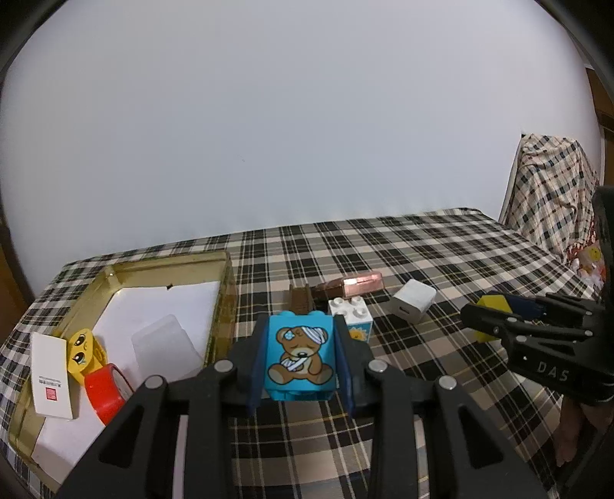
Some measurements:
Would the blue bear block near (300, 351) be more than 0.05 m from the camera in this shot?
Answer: Yep.
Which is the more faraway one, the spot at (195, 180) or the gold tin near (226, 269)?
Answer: The spot at (195, 180).
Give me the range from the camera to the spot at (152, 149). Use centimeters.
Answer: 33 cm.
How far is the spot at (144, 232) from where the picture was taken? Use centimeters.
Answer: 40 cm.
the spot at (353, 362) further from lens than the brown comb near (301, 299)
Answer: Nope.
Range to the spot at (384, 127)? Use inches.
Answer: 15 in.
